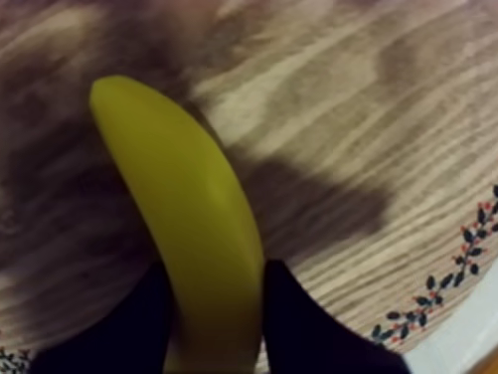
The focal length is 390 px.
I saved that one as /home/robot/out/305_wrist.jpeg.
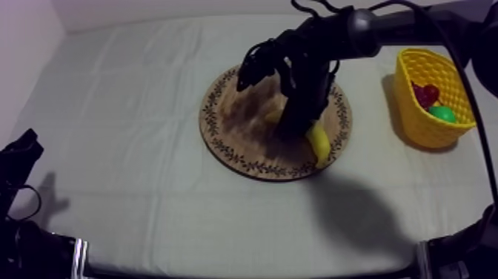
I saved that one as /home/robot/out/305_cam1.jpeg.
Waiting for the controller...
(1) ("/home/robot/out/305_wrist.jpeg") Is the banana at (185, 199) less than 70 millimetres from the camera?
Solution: no
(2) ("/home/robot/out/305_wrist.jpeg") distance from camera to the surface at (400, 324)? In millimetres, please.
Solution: 160
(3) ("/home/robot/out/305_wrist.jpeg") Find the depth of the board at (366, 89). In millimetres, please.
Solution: 124
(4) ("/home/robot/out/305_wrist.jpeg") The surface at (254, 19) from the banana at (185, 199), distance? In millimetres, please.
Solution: 59
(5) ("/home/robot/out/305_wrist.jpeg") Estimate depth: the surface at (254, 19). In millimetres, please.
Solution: 110
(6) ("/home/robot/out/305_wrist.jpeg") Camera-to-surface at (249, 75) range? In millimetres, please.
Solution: 116
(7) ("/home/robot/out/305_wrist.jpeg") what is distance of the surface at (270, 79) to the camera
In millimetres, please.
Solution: 118
